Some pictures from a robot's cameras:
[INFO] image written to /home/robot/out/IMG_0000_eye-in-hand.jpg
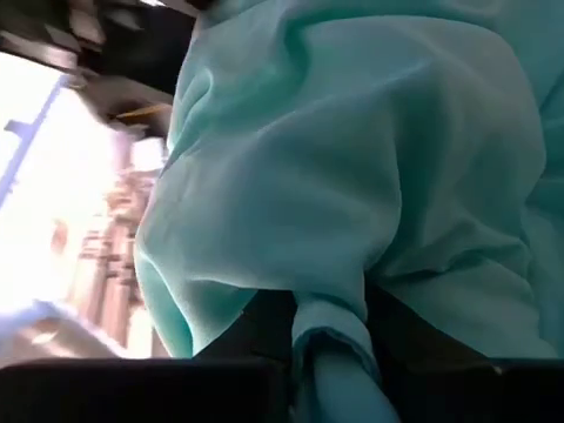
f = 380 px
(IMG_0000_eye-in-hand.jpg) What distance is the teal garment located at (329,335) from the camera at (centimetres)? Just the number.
6.5
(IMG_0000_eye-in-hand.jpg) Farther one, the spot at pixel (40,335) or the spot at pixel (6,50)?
spot at pixel (40,335)
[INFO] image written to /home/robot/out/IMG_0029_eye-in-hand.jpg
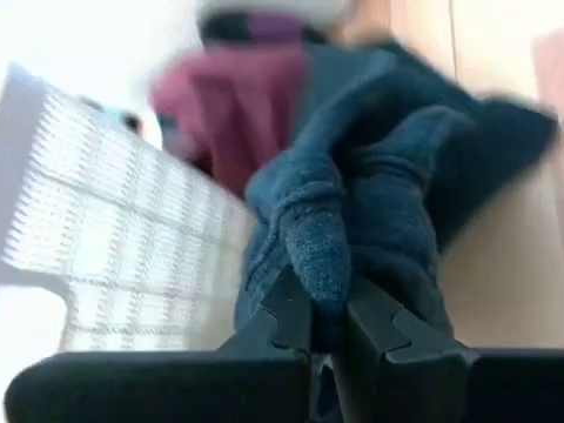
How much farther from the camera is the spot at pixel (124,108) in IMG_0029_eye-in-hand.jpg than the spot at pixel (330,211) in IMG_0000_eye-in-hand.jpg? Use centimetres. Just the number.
39.2
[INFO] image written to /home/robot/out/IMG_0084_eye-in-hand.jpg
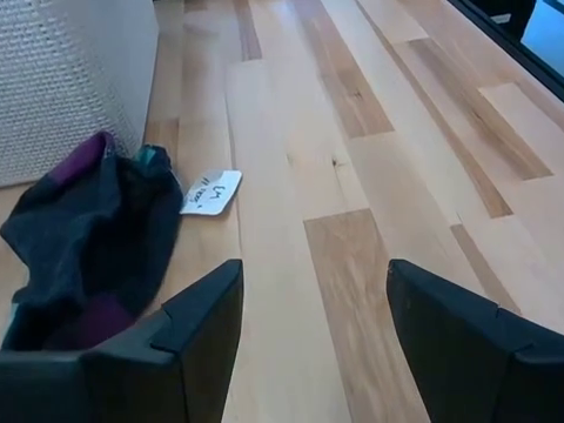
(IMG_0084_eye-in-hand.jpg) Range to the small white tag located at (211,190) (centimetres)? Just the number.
27.8
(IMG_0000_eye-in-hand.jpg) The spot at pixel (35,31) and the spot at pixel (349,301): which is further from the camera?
spot at pixel (35,31)
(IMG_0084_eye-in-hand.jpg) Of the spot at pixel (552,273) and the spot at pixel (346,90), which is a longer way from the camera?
spot at pixel (346,90)
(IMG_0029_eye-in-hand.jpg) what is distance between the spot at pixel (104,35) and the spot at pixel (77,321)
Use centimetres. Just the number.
27.0
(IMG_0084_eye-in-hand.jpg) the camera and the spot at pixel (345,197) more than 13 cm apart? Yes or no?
yes
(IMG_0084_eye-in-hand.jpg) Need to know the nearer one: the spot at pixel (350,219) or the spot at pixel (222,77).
spot at pixel (350,219)
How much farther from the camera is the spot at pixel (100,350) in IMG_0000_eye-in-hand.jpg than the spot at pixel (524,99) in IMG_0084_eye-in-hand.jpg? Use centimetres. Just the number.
184.5
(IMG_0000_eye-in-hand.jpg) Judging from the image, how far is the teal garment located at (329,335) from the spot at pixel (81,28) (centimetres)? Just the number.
19.0
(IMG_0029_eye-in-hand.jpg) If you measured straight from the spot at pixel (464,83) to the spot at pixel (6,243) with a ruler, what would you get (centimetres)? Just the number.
27.1
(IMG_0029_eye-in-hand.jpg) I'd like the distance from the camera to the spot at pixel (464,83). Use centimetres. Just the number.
24.7
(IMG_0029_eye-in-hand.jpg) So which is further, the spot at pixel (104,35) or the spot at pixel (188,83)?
spot at pixel (104,35)
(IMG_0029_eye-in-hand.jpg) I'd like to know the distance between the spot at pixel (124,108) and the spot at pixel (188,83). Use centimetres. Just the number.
23.9
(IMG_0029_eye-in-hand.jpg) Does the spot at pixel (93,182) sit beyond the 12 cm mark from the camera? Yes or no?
yes
